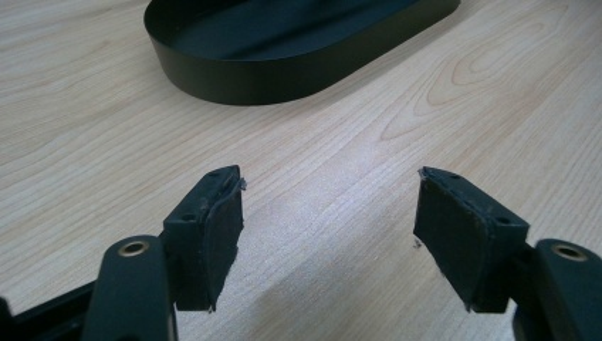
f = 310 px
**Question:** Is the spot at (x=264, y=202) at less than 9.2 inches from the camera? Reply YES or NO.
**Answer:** YES.

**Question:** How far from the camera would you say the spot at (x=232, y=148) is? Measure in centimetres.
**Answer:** 17 centimetres.

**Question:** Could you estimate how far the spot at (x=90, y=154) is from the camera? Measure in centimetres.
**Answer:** 17 centimetres.

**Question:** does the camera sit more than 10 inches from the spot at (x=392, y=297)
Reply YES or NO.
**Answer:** NO.

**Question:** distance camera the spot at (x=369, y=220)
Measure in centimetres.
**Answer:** 14 centimetres.

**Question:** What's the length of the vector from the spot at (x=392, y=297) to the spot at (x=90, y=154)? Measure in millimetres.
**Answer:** 169 millimetres.

